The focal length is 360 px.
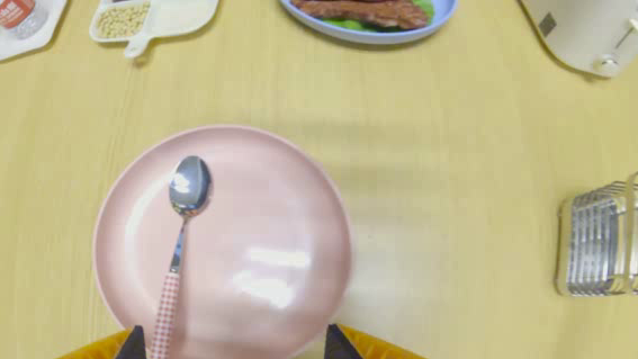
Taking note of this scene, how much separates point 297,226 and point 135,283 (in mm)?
140

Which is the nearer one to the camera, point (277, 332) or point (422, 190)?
point (277, 332)

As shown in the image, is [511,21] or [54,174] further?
[511,21]

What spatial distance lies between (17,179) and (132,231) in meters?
0.168

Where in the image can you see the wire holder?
(610,233)

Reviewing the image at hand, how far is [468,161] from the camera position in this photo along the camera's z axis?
1.004 feet

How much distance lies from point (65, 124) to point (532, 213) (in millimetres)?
468

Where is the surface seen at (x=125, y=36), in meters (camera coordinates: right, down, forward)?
(-0.197, -0.177, 0.317)

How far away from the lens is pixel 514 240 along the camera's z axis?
0.284 metres

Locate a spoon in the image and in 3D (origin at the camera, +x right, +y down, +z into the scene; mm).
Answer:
[181,251], at (-107, 67, 269)

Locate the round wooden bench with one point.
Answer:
[469, 105]

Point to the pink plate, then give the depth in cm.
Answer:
(289, 216), 27.9 cm

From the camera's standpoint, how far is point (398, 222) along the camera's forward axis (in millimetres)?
290

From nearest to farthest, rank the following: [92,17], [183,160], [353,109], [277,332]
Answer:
[277,332] → [183,160] → [353,109] → [92,17]

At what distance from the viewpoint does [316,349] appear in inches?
10.07

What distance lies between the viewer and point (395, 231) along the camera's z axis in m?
0.288

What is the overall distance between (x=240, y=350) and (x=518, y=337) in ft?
0.791

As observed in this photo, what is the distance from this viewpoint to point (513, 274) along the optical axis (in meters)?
0.275

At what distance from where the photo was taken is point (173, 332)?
24.5 cm

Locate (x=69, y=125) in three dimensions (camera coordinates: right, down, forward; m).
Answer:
(-0.250, -0.065, 0.301)

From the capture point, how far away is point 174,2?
0.331 meters
